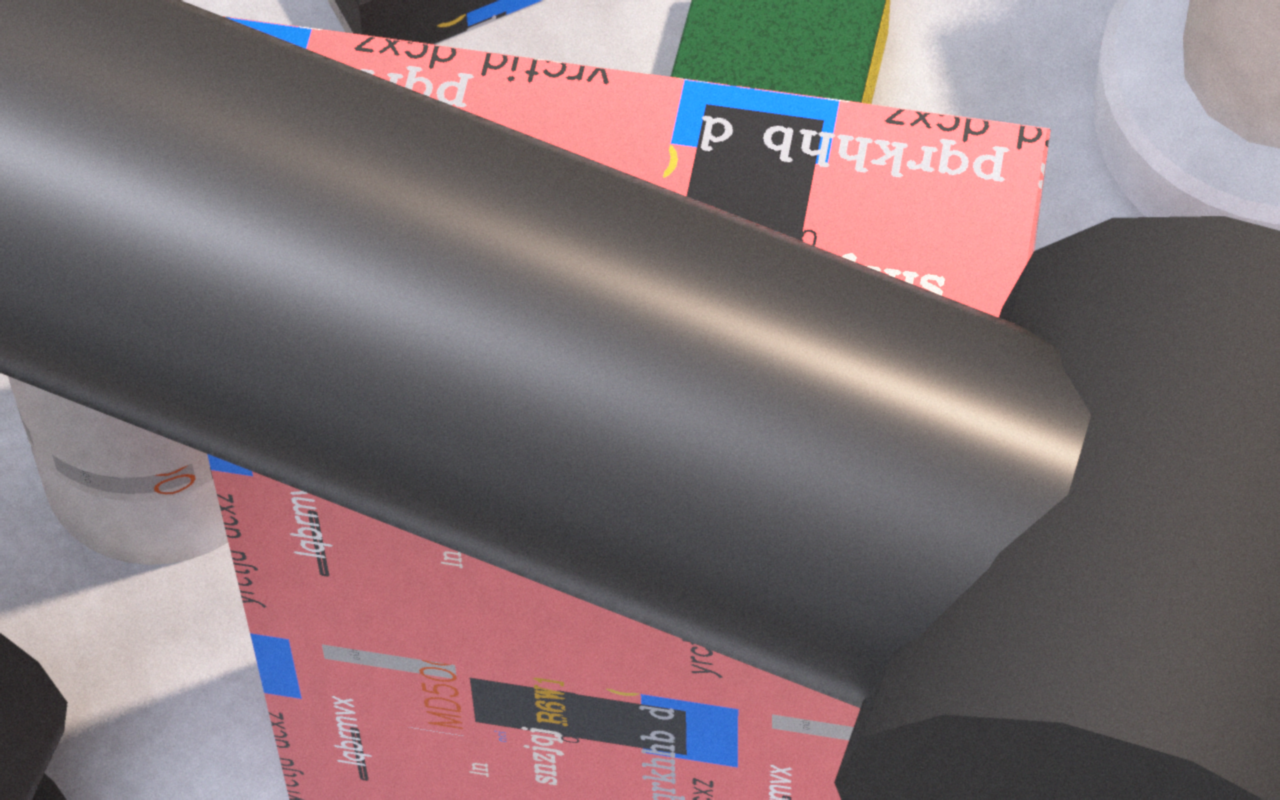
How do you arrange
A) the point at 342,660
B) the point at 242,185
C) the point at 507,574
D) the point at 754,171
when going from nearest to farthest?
the point at 242,185
the point at 754,171
the point at 507,574
the point at 342,660

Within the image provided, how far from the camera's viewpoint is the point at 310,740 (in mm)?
1043

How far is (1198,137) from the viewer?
3.821 feet

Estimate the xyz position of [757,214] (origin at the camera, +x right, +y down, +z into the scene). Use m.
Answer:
(0.027, -0.042, 0.816)

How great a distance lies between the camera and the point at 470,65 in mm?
839

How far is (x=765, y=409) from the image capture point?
24.04 inches

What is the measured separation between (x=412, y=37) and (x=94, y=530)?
0.215 meters

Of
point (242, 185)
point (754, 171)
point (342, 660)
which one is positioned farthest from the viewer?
point (342, 660)

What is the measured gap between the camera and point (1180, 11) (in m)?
1.191

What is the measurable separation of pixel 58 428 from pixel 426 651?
0.511ft

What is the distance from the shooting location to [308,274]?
0.611 m

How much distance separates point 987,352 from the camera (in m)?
0.625

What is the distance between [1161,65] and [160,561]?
0.361m

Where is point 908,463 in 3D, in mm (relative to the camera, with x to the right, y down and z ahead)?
(45, 11, 610)

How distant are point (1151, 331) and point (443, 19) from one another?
2.069ft

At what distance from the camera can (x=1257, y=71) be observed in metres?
1.133

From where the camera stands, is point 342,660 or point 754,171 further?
point 342,660

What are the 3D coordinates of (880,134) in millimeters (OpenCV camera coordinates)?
(55, -61, 827)

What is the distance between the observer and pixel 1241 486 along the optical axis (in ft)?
1.982

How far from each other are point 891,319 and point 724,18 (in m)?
0.576

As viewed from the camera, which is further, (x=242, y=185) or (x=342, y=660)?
(x=342, y=660)

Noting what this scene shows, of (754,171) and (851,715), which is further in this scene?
(851,715)

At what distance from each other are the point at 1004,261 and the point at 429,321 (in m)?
0.230
